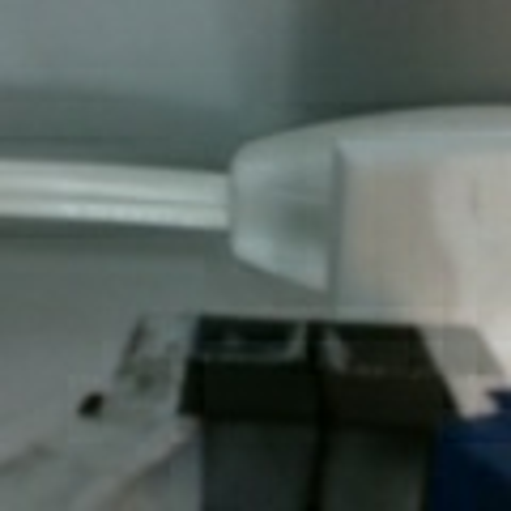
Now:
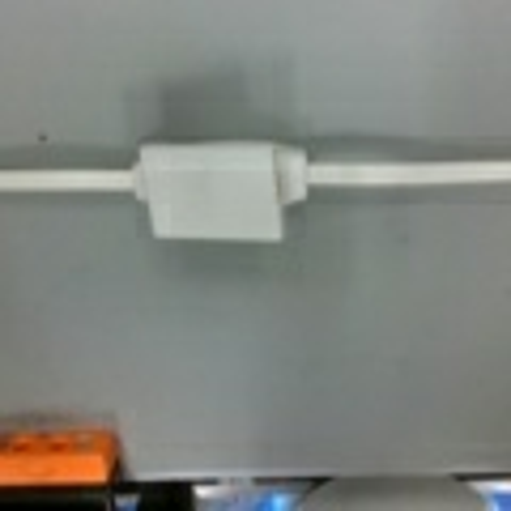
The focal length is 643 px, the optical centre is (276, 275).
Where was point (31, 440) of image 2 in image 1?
out of view
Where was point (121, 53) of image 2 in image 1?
out of view
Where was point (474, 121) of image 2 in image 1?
out of view
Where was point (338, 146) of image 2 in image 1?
out of view
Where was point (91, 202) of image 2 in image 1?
[104, 237]
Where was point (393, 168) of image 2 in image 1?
out of view
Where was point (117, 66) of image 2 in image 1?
out of view
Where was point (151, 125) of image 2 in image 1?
[294, 47]
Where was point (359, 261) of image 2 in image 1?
out of view
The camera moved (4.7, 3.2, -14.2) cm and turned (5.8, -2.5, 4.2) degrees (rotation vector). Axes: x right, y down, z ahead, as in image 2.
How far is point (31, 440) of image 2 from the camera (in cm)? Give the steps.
Match in image 1: out of view, so can't triangulate
Depth ≈ 27.0 cm
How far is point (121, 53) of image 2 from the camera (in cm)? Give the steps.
Match in image 1: out of view, so can't triangulate
Depth ≈ 21.4 cm
